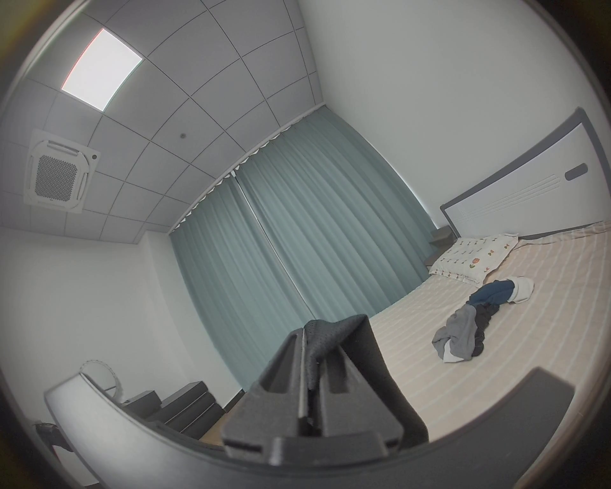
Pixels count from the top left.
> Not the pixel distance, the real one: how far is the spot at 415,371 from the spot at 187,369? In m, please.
2.59 m.
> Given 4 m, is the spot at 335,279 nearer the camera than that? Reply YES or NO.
YES.
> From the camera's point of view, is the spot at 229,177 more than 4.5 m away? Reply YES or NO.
NO.
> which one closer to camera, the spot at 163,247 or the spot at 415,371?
The spot at 415,371.
